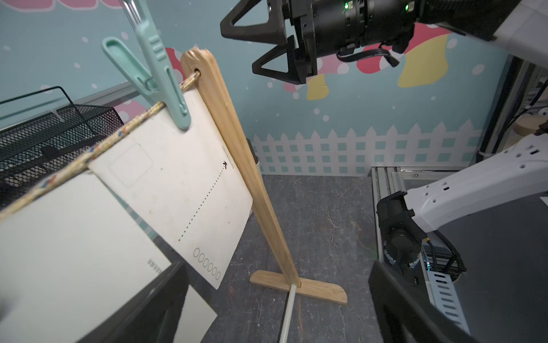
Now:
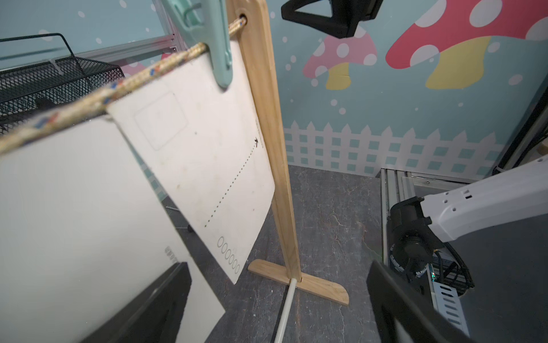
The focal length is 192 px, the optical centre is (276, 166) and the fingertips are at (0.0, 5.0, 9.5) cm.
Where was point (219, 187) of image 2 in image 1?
[190, 207]
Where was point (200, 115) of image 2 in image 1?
[166, 154]
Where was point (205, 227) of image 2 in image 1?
[179, 241]
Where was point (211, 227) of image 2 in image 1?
[185, 241]
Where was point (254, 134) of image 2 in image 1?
[222, 158]
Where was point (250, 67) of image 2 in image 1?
[211, 106]
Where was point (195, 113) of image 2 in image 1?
[161, 154]
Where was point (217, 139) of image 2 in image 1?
[183, 169]
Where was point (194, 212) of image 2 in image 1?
[167, 230]
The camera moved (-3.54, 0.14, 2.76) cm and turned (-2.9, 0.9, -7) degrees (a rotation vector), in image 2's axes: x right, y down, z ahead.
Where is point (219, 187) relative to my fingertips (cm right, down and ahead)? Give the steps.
Same point in image 1: (190, 207)
Lens distortion: small
Corrected for the turn = (190, 207) rotated by (2.9, -0.9, 7) degrees = (183, 186)
Parallax in x = 183 - 219 = -36 px
Pixels from centre = 183 - 276 = -93 px
Depth = (focal length · move right - pixels from centre · move ahead) / parallax = (192 · (-3.54) - (-93) · 2.76) / (-36) = (-679.68 - (-256.68)) / (-36) = -423 / (-36) = 11.8 cm
Right of the camera = (x - centre x) · depth / focal length = (219 - 276) · 11.8 / 192 = -3.5 cm
Down from the camera = (y - centre y) · depth / focal length = (187 - 166) · 11.8 / 192 = 1.3 cm
Offset = (right, down, depth) - fingertips = (-3.5, 1.3, 11.8) - (0.0, 5.0, 9.5) = (-3.5, -3.7, 2.3) cm
Between the fingers? no
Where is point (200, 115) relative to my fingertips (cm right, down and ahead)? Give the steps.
Same point in image 1: (166, 154)
Lens distortion: small
Corrected for the turn = (166, 154) rotated by (2.9, -0.9, 7) degrees = (164, 130)
Parallax in x = 164 - 200 = -36 px
Pixels from centre = 164 - 276 = -112 px
Depth = (focal length · move right - pixels from centre · move ahead) / parallax = (192 · (-3.54) - (-112) · 2.76) / (-36) = (-679.68 - (-309.12)) / (-36) = -370.56 / (-36) = 10.3 cm
Right of the camera = (x - centre x) · depth / focal length = (200 - 276) · 10.3 / 192 = -4.1 cm
Down from the camera = (y - centre y) · depth / focal length = (115 - 166) · 10.3 / 192 = -2.7 cm
Offset = (right, down, depth) - fingertips = (-4.1, -2.7, 10.3) - (0.0, 5.0, 9.5) = (-4.1, -7.7, 0.8) cm
Between the fingers? no
